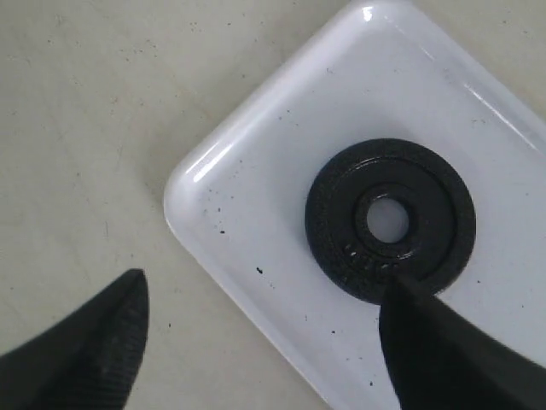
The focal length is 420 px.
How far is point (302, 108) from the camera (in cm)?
25.5
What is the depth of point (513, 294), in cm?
23.7
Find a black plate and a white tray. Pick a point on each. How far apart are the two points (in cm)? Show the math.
Black plate: at (390, 220), depth ~ 24.2 cm
White tray: at (257, 196), depth ~ 24.8 cm
Difference in the image plane ~ 7.8 cm
Depth difference = 24.8 - 24.2 = 0.6 cm
Total distance = sqrt(difference in the image plane**2 + depth difference**2) = sqrt(7.8**2 + 0.6**2) = 7.8 cm
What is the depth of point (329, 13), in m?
0.27
